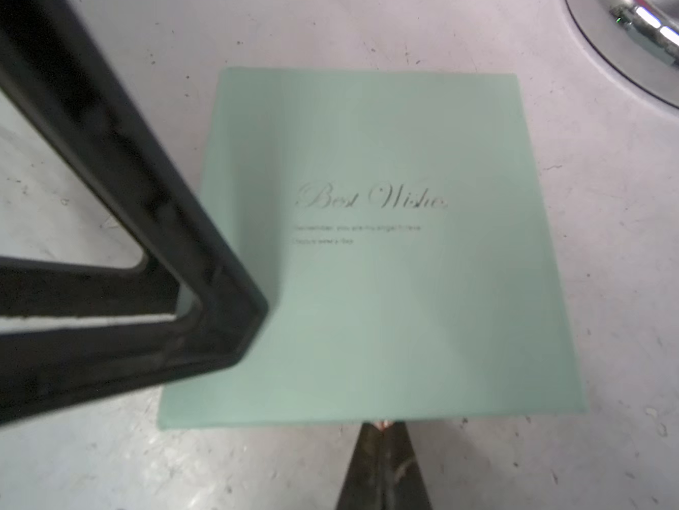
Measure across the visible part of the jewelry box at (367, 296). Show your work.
True size ≈ 10.0 cm
Endpoints: (358, 70), (372, 421)
Size in pixels = √((372 − 358)² + (421 − 70)²) = 351 px
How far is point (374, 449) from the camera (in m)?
0.080
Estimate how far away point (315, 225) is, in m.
0.091
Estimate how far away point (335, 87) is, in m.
0.113
